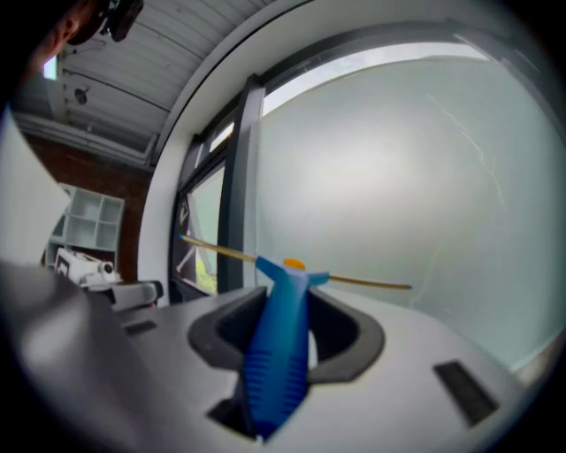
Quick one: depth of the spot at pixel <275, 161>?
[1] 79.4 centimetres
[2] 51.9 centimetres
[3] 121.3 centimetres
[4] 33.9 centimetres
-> 2
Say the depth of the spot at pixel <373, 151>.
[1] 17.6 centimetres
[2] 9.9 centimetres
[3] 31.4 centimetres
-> 3
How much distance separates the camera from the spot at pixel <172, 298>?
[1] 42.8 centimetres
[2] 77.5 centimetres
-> 2
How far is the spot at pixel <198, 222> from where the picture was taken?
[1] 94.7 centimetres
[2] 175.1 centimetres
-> 1
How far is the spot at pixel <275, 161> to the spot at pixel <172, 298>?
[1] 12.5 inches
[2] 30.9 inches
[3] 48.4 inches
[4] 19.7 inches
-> 3
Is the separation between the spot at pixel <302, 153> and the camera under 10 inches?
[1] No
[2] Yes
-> 1
